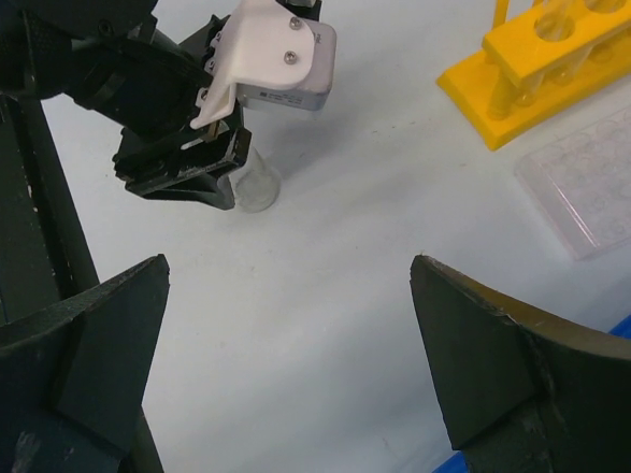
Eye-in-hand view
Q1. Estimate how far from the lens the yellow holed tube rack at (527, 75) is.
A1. 0.247 m

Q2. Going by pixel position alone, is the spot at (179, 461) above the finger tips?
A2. no

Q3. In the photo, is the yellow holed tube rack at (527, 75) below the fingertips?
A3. no

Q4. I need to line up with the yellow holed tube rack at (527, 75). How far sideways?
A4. 0.141 m to the right

